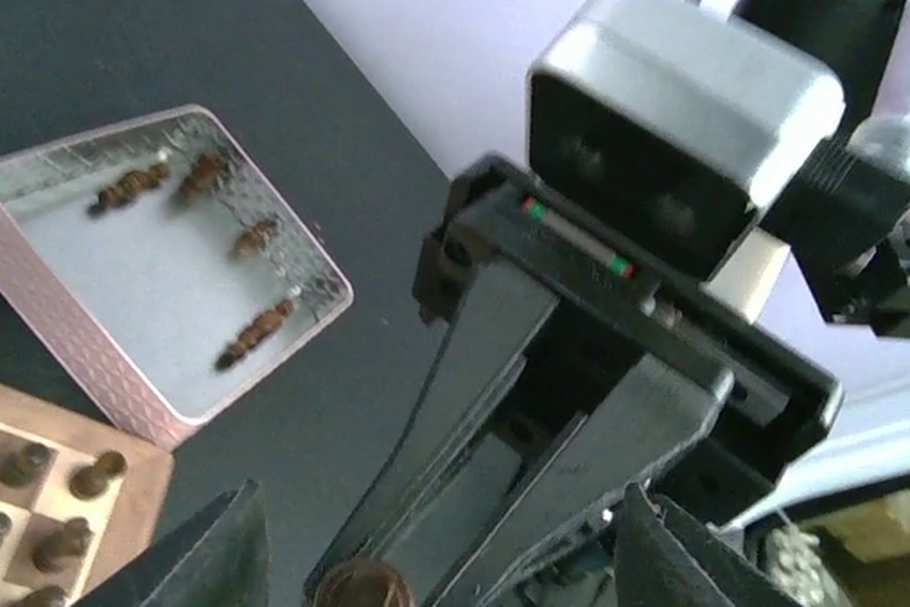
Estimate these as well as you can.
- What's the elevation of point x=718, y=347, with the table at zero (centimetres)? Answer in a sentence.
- Its height is 31.7 cm.
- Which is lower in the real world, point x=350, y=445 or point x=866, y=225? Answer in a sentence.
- It's point x=350, y=445.
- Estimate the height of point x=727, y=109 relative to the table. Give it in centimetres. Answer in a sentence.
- Its height is 35.5 cm.
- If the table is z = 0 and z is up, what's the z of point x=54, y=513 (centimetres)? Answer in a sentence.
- Its height is 2.4 cm.
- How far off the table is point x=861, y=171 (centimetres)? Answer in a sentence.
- It's 36.4 cm up.
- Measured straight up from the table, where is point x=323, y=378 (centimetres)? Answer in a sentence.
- It's 0.0 cm up.
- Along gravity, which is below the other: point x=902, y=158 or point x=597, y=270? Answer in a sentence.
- It's point x=597, y=270.
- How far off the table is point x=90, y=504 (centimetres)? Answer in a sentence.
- It's 2.4 cm up.
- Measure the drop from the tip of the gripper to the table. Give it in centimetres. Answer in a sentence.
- The drop is 30.3 cm.
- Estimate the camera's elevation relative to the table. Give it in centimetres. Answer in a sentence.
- It's 37.3 cm up.
